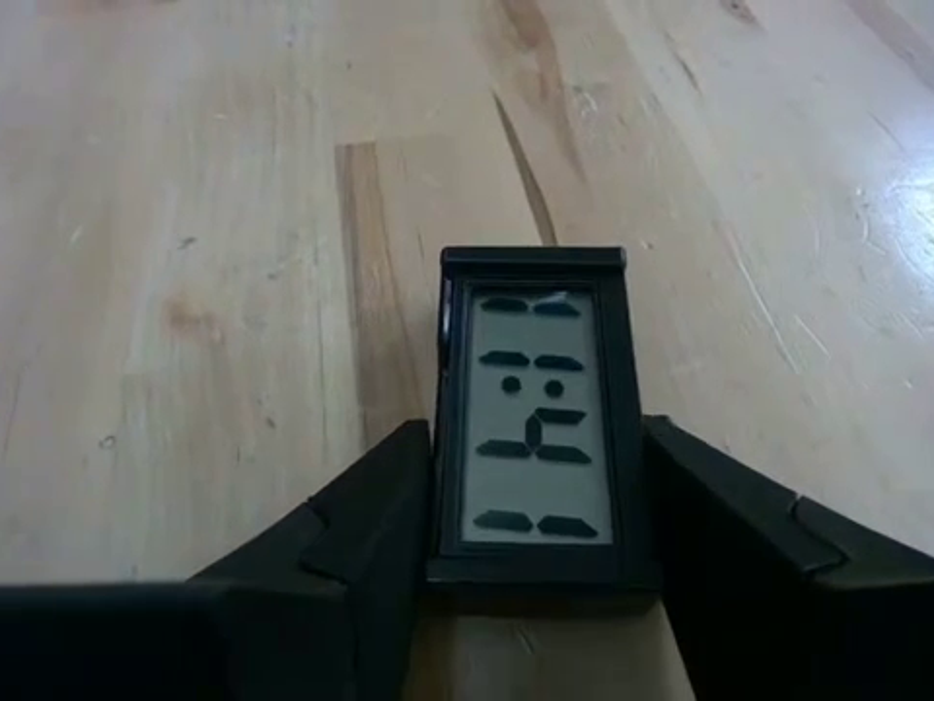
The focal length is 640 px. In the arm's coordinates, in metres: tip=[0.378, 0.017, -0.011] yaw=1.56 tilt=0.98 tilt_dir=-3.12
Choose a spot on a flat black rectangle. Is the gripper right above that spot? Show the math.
Flat black rectangle: pixel (538, 419)
Spot straight below the gripper: (546, 456)
Error right in the image ~ -0.001 m
Error up in the image ~ 0.002 m
Image right, in the arm's axes = (cos(yaw), sin(yaw)) = (cos(1.56), sin(1.56)) = (0.011, 1.000)
Image up, in the arm's axes = (-sin(yaw), cos(yaw)) = (-1.000, 0.011)
Move = error right * image right + error up * image up = -0.001 * (0.011, 1.000) + 0.002 * (-1.000, 0.011) = (-0.002, -0.001) m
Goal = tip + move = (0.378, 0.017) + (-0.002, -0.001) = (0.376, 0.016) m
Distance to move = sqrt((-0.002)**2 + (-0.001)**2) = 0.002 m
Lined up (within 0.02 m)? 0.002 < 0.02, so yes
